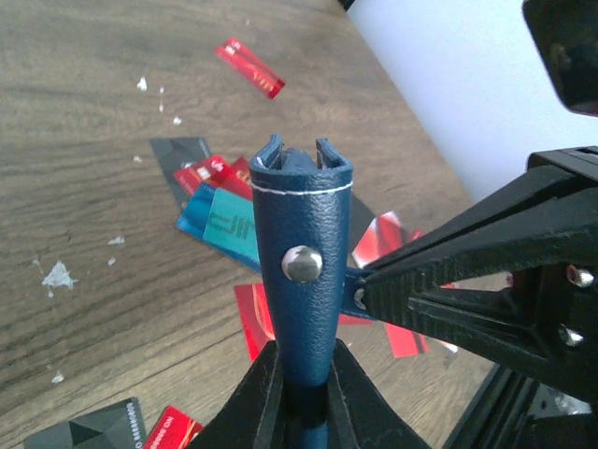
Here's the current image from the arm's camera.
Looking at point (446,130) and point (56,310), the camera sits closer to point (56,310).
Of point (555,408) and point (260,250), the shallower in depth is point (260,250).
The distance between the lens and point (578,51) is 108 millimetres.
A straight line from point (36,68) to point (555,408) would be 638 millimetres long.
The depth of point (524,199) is 121 millimetres.
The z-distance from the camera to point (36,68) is 277 millimetres.
